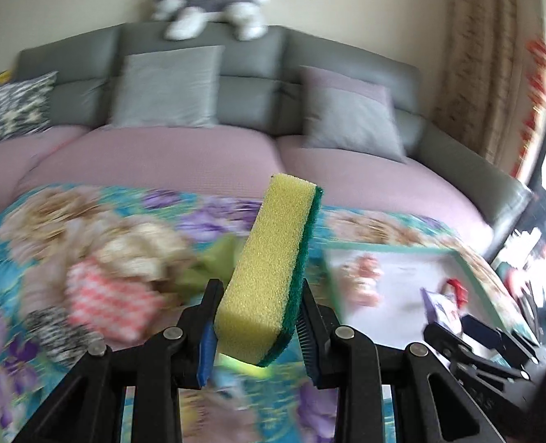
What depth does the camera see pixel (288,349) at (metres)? 0.242 m
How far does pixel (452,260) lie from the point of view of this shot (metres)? 0.394 m
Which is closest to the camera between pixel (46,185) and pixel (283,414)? Pixel (283,414)
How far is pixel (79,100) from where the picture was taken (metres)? 0.780 m
